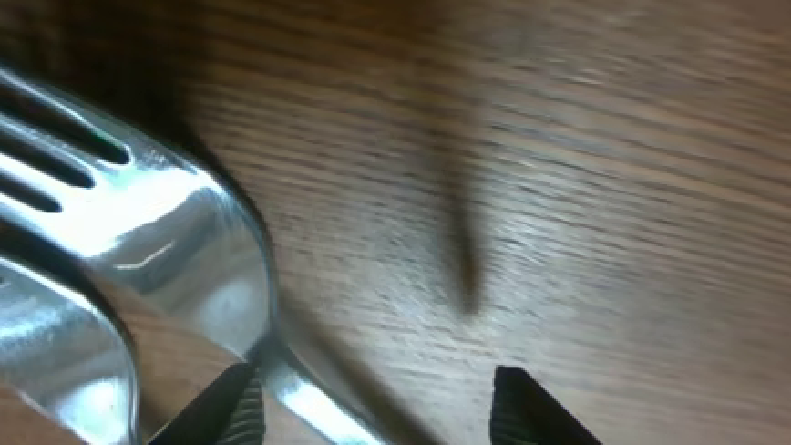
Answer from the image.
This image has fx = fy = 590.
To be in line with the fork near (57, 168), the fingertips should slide 4.6 cm to the left.
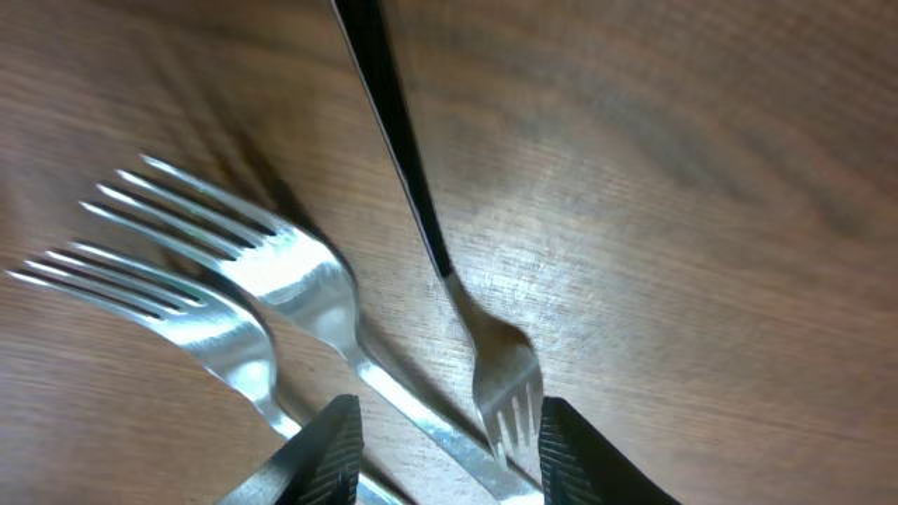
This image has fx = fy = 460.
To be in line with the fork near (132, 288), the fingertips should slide 8.7 cm to the left.
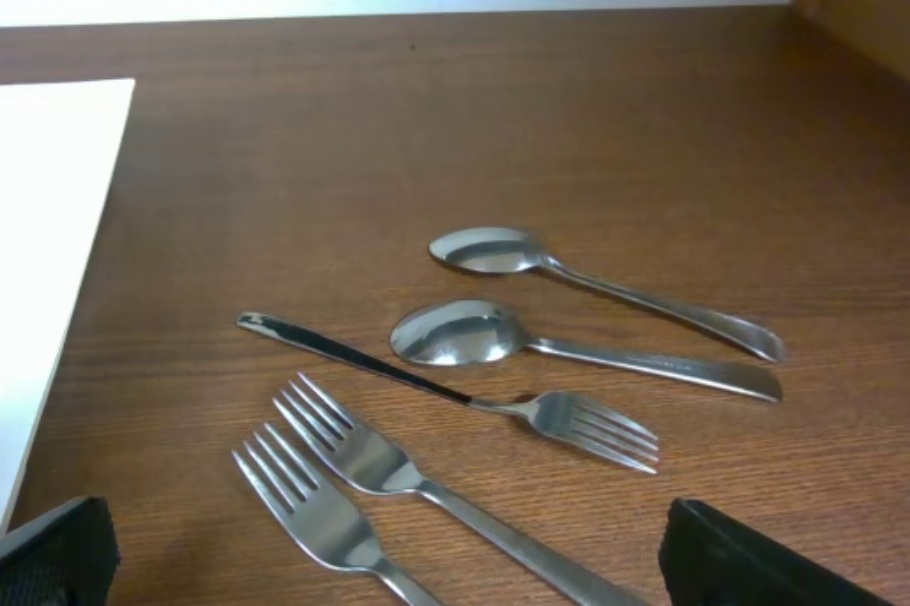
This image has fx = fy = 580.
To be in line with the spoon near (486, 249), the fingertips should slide 5.8 cm to the right.
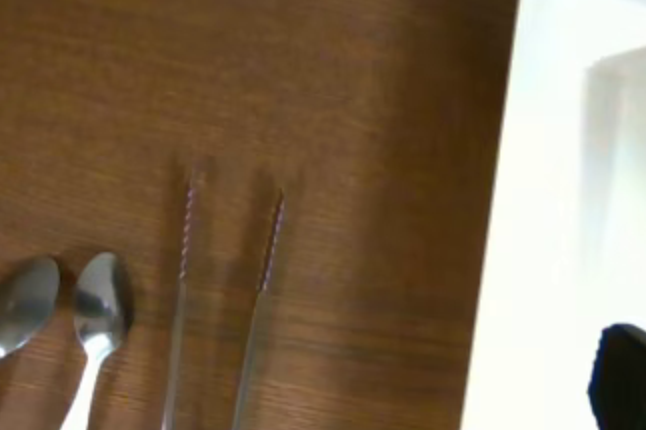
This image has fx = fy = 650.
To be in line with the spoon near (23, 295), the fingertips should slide 11.1 cm to the left.
